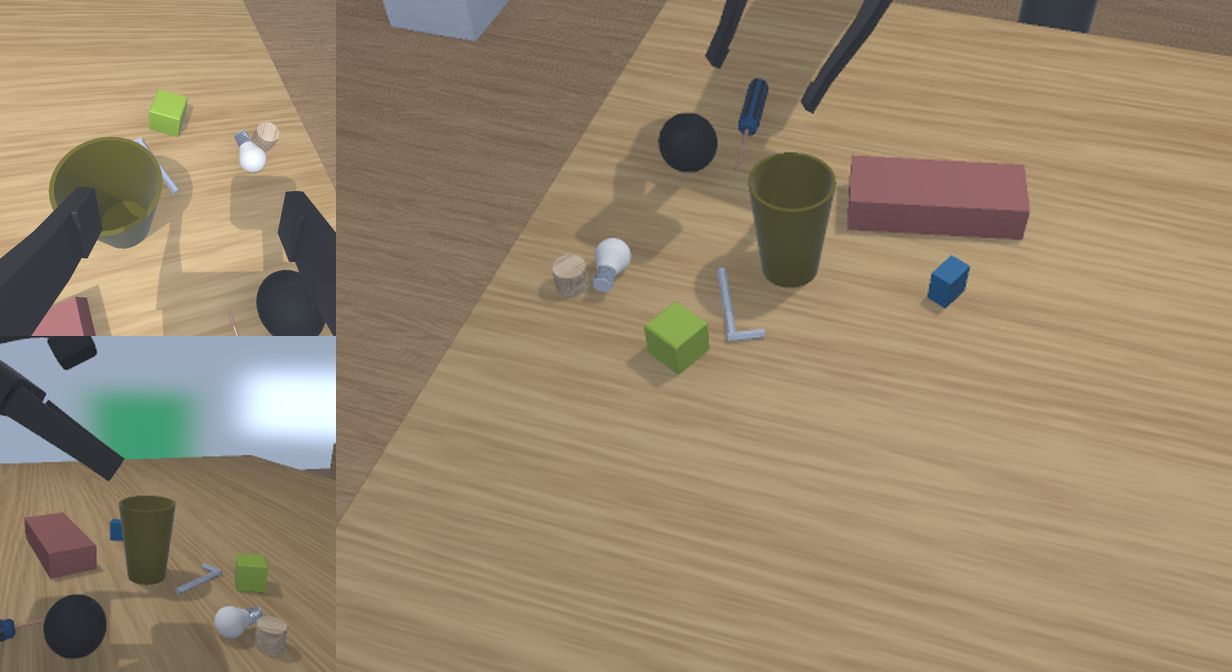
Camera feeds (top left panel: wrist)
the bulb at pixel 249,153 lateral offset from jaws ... right: 6 centimetres
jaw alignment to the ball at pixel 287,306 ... right: 7 centimetres, then down: 11 centimetres
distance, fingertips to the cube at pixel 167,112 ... 19 centimetres
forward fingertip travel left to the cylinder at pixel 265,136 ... 20 centimetres
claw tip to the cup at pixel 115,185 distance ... 14 centimetres
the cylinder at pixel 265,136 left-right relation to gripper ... right
